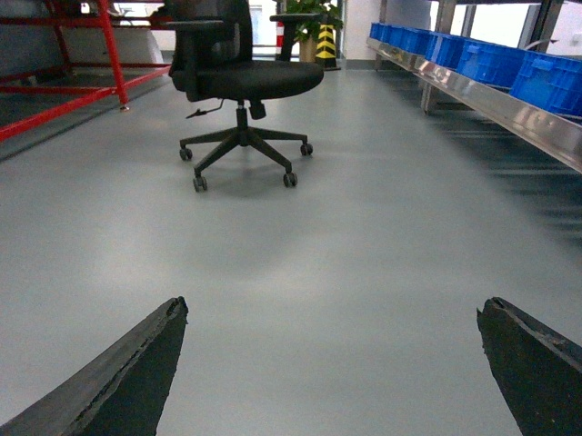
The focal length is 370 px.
Would you say point x=526, y=86 is behind point x=225, y=19, depth-wise, from the camera's view? (Y/N)
N
What's the z-distance of point x=239, y=121 from the camera? Answer in a sentence.
From where the picture was taken, point x=239, y=121 is about 1.64 meters away.
How far into the scene is point x=205, y=56, counting from the camera? Answer in a sentence.
Along the camera's viewing axis, point x=205, y=56 is 1.51 meters out.
Check whether the distance from the camera to point x=115, y=366 exceeds 0.2 meters. (Y/N)
N
Point x=309, y=182 closer than 1 meter to the lens? (Y/N)
N
